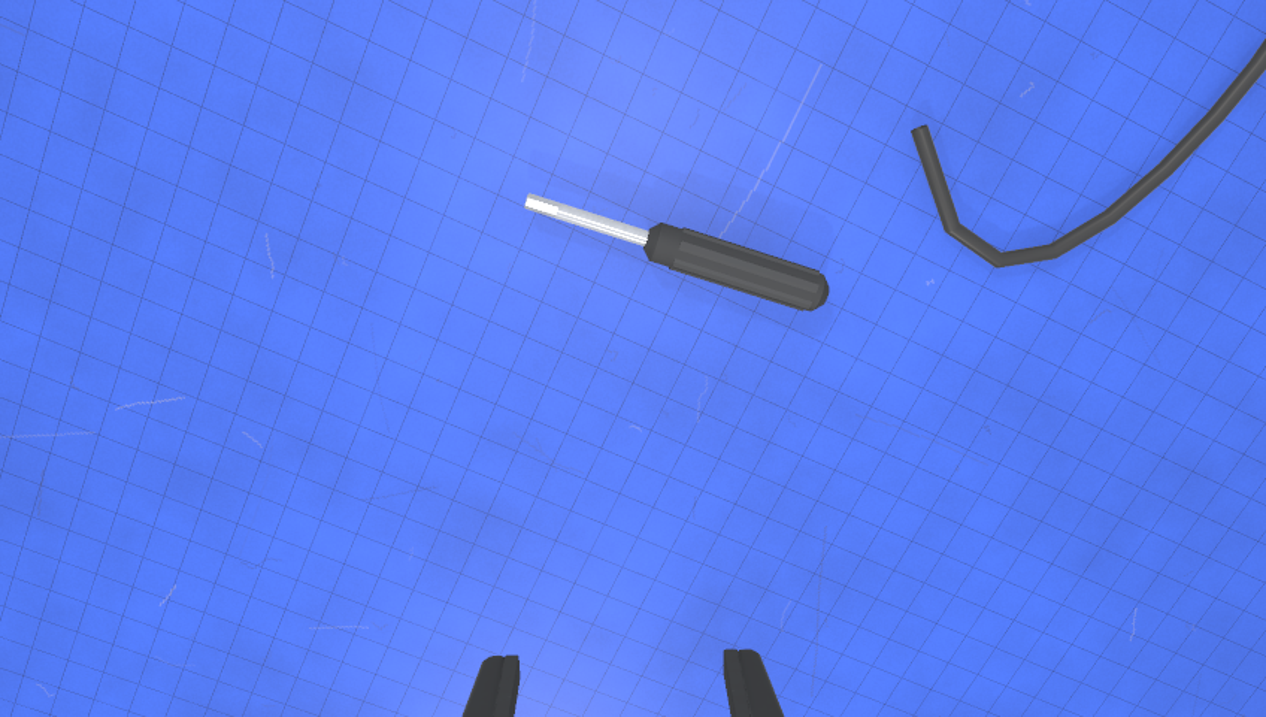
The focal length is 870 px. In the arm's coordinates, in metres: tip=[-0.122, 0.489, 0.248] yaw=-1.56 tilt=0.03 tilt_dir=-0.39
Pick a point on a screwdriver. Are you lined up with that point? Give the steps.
Screwdriver: at (705, 257)
Going straight down, the gripper lands at: (612, 349)
Error right in the picture: about 0.029 m
Error up in the picture: about 0.033 m
Picture right, in the arm's axes = (cos(yaw), sin(yaw)) = (cos(-1.56), sin(-1.56)) = (0.011, -1.000)
Picture up, in the arm's axes = (-sin(yaw), cos(yaw)) = (1.000, 0.011)
Move = error right * picture right + error up * picture up = 0.029 * (0.011, -1.000) + 0.033 * (1.000, 0.011) = (0.033, -0.029) m
Target = tip + move = (-0.122, 0.489) + (0.033, -0.029) = (-0.089, 0.460) m
Length of the move = sqrt(0.033^2 + (-0.029)^2) = 0.044 m
Lined up (within 0.02 m)? 0.044 >= 0.02, so no
